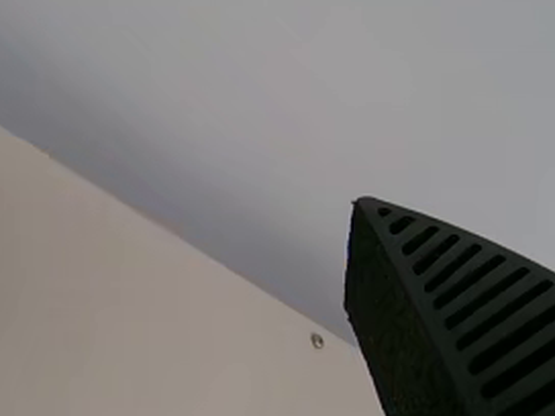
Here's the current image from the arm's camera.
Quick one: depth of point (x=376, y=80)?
55.2 cm
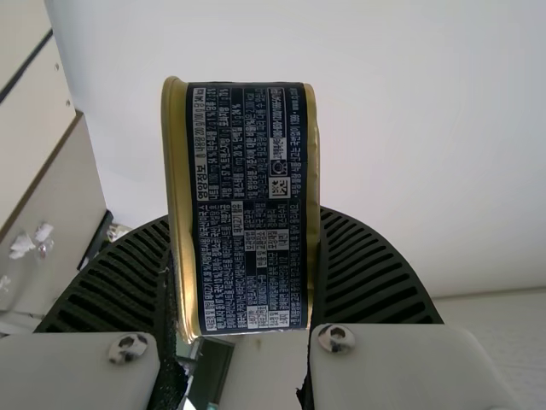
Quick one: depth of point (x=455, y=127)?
70.8 cm
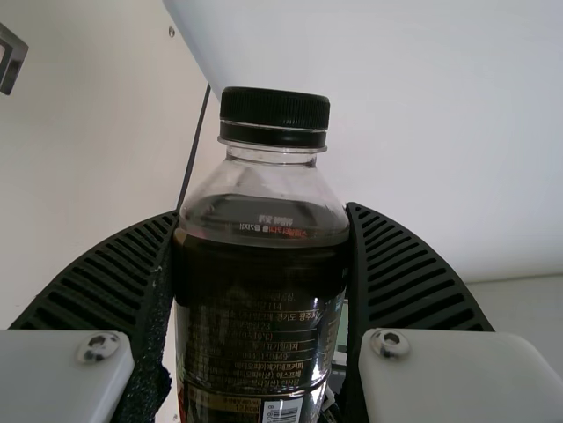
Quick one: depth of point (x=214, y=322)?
10.1 cm
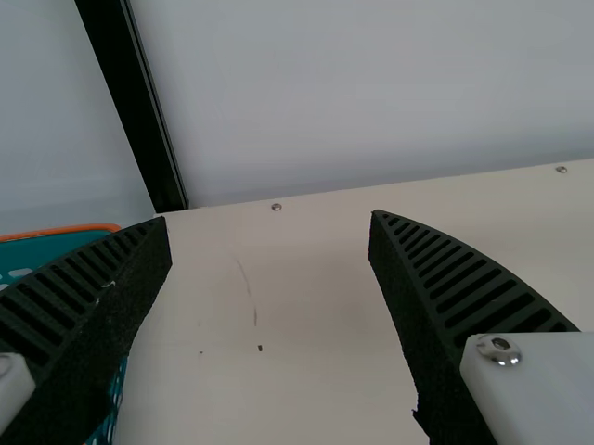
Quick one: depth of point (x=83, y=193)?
51.3 cm
